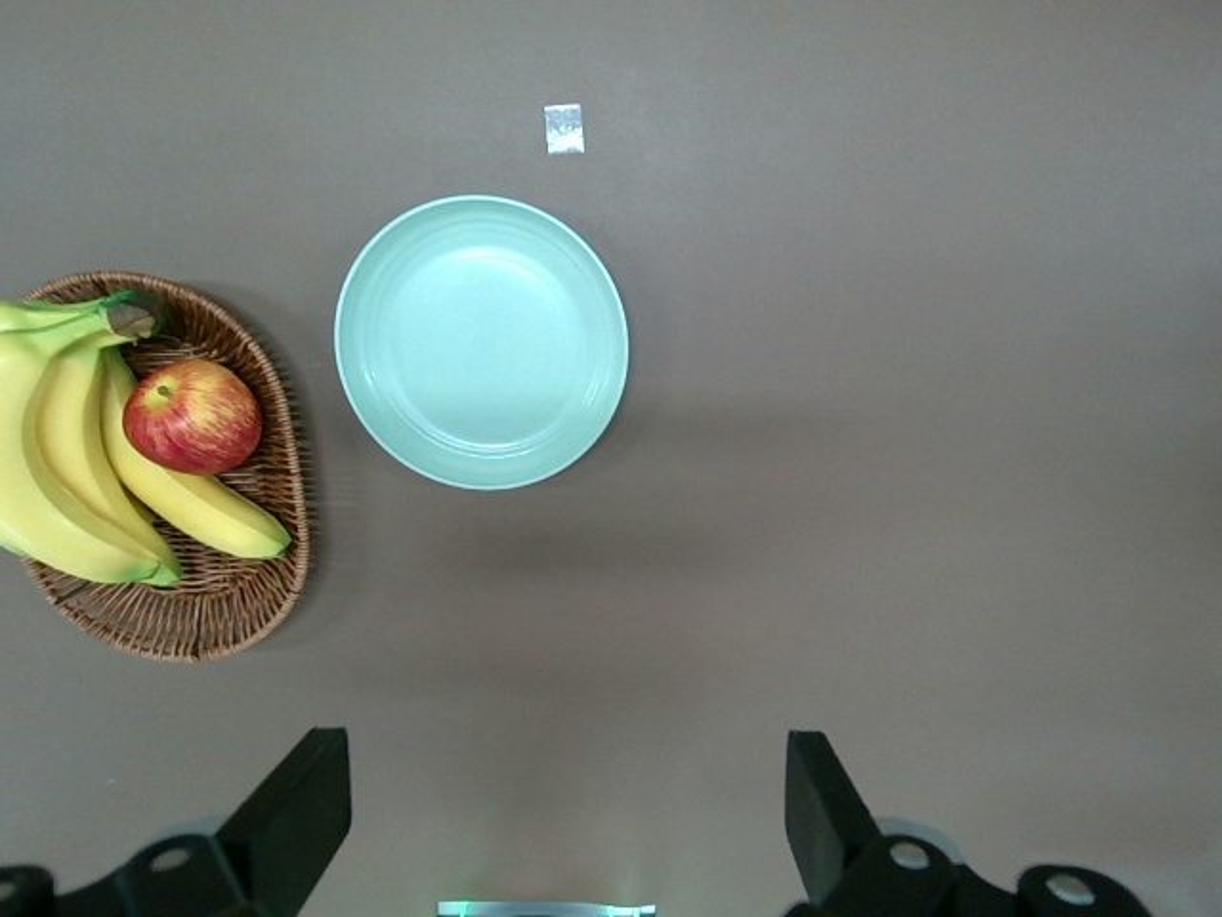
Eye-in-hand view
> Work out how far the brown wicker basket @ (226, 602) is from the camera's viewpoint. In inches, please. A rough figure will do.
It's 22 in away.
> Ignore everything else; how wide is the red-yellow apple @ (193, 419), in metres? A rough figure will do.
I'd say 0.08 m.
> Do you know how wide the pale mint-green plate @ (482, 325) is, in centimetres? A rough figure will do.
Something like 20 cm.
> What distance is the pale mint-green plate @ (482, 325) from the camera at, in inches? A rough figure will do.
Roughly 20 in.
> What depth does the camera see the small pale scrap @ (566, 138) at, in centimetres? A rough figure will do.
Somewhere near 49 cm.
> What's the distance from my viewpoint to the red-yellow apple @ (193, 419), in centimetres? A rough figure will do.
Close to 46 cm.
